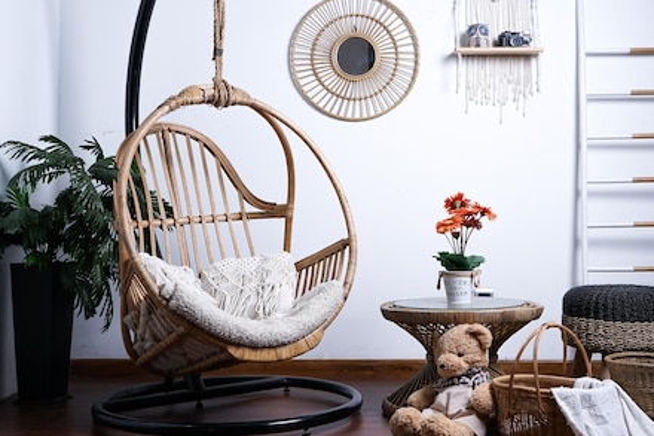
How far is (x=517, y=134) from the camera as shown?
435 cm

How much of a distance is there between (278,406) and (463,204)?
111cm

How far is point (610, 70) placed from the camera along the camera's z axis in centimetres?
433

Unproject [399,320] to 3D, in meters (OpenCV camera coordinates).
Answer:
(0.27, 0.38, 3.25)

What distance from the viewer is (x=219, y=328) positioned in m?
2.87

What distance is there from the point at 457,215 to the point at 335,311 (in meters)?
0.64

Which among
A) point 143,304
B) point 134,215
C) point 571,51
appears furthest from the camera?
point 571,51

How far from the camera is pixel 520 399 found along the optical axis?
2816 millimetres

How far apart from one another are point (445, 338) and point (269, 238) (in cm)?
153

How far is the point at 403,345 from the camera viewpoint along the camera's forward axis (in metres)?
4.32

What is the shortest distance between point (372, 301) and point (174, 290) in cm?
167

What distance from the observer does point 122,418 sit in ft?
10.1

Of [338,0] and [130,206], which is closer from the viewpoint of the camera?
[130,206]

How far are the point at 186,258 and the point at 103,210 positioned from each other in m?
0.39

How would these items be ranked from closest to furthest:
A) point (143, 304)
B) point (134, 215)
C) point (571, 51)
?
1. point (143, 304)
2. point (134, 215)
3. point (571, 51)

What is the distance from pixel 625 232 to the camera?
14.1 feet

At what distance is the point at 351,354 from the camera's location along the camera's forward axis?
4.34 metres

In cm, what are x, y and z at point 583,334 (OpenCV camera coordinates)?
(105, 48, 356)

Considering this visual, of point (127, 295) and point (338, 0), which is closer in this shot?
point (127, 295)

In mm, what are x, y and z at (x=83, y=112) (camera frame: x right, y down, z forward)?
(-1217, -529, 4445)

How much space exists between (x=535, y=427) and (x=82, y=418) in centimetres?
171

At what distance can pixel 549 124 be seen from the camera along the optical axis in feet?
14.2

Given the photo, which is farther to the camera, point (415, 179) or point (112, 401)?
point (415, 179)
